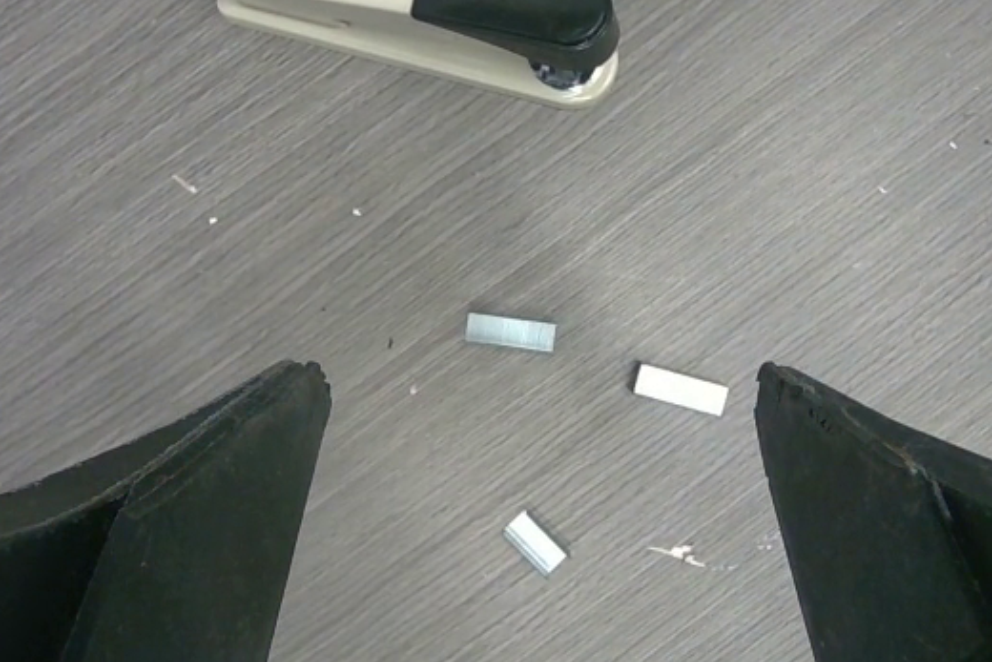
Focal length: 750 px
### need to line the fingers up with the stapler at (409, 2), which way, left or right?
left

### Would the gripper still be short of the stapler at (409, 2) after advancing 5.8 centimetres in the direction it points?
Yes

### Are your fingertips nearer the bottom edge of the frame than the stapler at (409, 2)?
Yes

